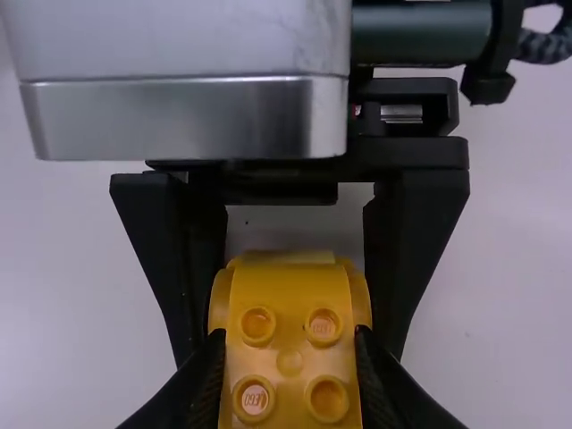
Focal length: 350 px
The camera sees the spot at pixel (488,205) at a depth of 17 cm.
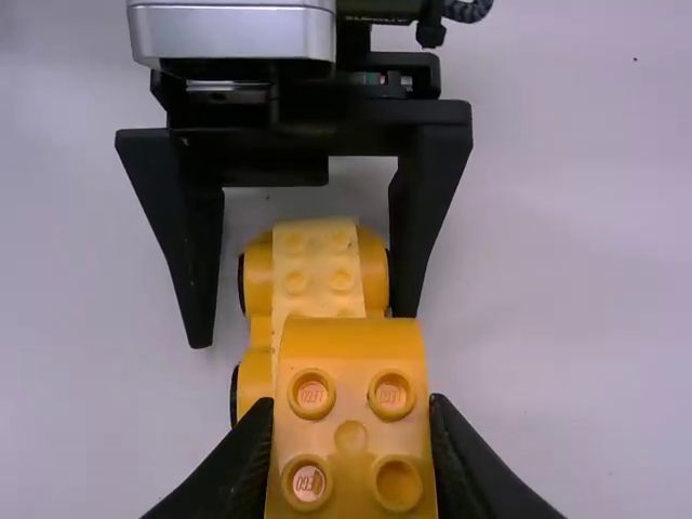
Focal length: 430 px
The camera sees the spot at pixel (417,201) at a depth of 15 cm.
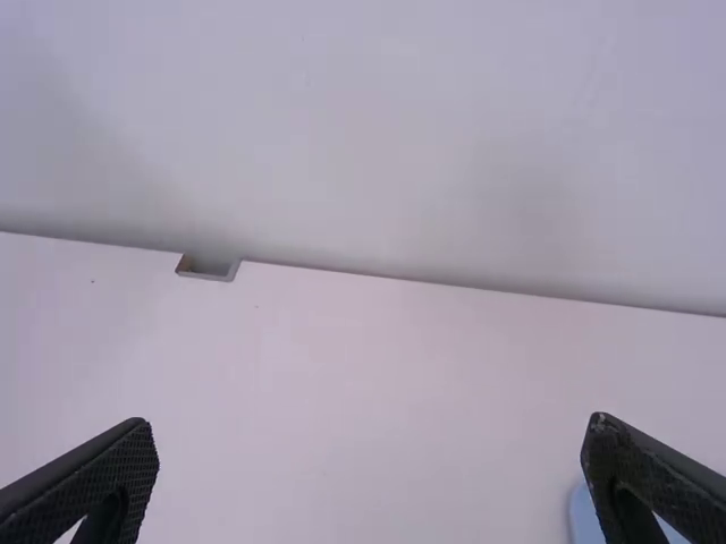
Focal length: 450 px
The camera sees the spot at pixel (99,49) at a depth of 35 cm.
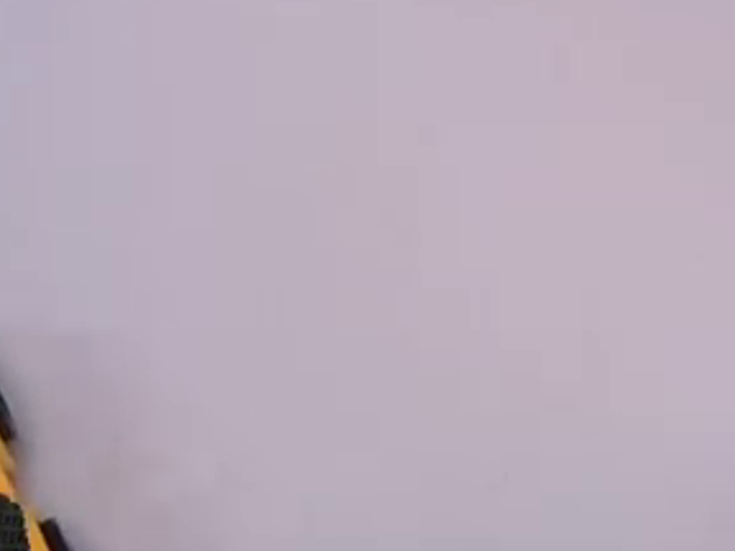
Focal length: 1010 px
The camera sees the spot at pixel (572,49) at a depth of 32 cm.
